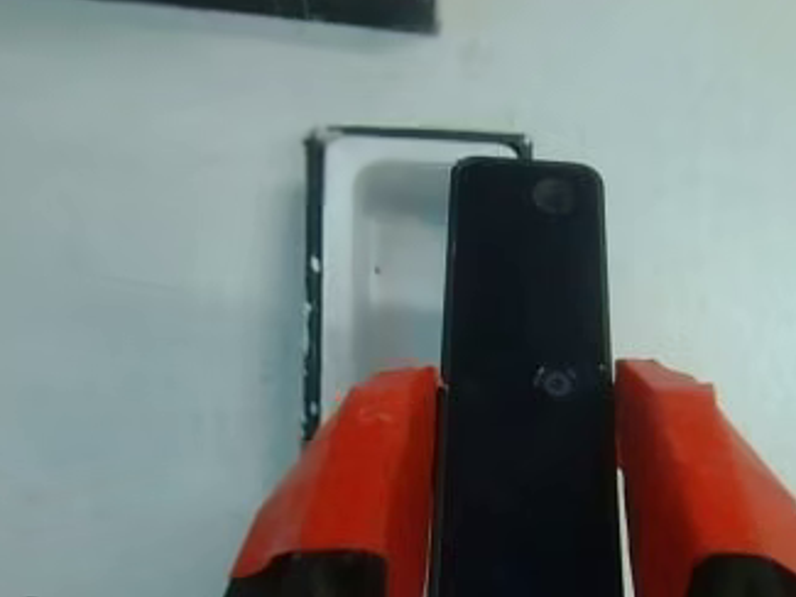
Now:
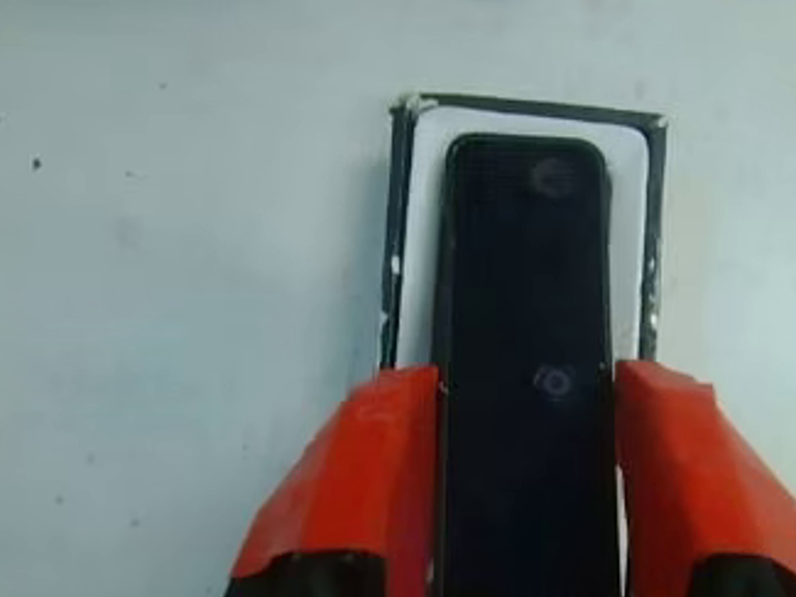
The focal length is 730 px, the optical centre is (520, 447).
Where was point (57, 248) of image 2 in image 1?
[14, 279]
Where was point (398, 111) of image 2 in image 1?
[309, 142]
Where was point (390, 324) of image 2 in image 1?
[313, 315]
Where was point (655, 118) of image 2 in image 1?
[521, 137]
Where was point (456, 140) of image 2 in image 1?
[365, 167]
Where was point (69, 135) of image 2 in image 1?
[21, 183]
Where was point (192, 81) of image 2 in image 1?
[128, 132]
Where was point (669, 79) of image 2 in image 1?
[537, 110]
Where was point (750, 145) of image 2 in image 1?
[609, 160]
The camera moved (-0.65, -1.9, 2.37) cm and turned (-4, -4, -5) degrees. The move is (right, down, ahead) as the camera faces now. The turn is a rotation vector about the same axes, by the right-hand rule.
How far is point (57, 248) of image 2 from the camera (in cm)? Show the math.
Match in image 1: (14, 279)
Lens distortion: small
Corrected for the turn = (14, 279) rotated by (4, 4, 5) degrees = (95, 192)
Shift in y = 192 − 248 = -56 px
Pixels from centre = 192 − 447 = -255 px
Depth = (focal length × move down − pixels from centre × move ahead) ÷ shift = (730 × (-1.9) − (-255) × 2.37) ÷ (-56) = (-1387 − (-604.35)) ÷ (-56) = -782.65 ÷ (-56) = 14.0 cm
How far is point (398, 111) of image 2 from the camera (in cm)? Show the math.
Match in image 1: (309, 142)
Lens distortion: small
Corrected for the turn = (309, 142) rotated by (4, 4, 5) degrees = (387, 70)
Shift in y = 70 − 111 = -41 px
Pixels from centre = 70 − 447 = -377 px
Depth = (focal length × move down − pixels from centre × move ahead) ÷ shift = (730 × (-1.9) − (-377) × 2.37) ÷ (-41) = (-1387 − (-893.49)) ÷ (-41) = -493.51 ÷ (-41) = 12.0 cm
